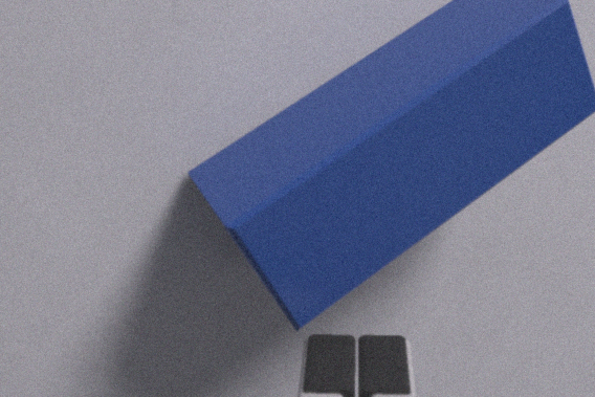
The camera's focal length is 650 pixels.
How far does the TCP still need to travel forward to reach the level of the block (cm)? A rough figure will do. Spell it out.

One centimetre

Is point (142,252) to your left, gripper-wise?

Yes

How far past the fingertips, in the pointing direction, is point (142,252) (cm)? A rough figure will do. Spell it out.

Two centimetres

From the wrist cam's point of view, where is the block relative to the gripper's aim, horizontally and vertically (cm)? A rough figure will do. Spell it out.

One centimetre right; five centimetres up

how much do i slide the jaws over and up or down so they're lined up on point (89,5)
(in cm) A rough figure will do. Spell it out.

Six centimetres left; eight centimetres up

